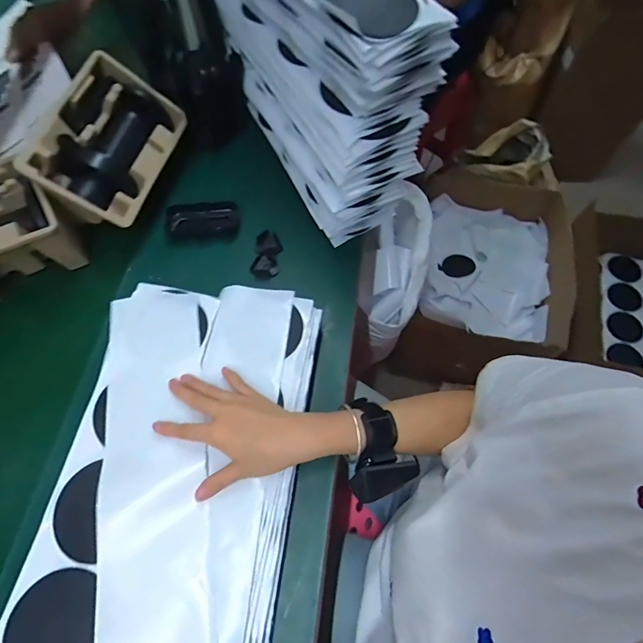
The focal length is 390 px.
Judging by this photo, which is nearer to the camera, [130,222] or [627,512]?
[627,512]

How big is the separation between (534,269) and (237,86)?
948 millimetres

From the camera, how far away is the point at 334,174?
478mm

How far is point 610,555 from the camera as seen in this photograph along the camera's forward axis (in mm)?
184

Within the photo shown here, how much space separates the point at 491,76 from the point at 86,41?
1.20 m

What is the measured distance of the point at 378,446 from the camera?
0.40m

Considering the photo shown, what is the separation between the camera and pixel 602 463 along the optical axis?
19.9cm

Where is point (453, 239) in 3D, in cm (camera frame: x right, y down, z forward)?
(40.5, -25.3, 119.9)

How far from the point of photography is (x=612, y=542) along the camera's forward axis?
185 millimetres

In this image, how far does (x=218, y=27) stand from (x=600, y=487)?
77.4cm

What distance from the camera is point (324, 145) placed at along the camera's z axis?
0.48m

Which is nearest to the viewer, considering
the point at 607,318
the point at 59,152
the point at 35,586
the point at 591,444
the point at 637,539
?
the point at 637,539

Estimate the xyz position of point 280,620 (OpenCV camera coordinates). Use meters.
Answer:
(-0.043, 0.313, 0.408)

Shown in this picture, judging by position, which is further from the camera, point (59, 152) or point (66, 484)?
point (59, 152)

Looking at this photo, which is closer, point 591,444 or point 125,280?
point 591,444

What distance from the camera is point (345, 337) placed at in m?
0.54

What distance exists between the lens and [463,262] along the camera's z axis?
3.906ft

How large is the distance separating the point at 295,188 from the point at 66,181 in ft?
1.08

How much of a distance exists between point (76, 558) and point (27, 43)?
0.83m

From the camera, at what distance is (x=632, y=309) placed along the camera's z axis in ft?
3.98

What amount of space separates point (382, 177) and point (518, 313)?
799mm

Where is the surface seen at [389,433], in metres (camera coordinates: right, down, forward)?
(0.070, 0.116, 0.405)

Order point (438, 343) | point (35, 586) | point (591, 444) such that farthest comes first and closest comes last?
1. point (438, 343)
2. point (35, 586)
3. point (591, 444)
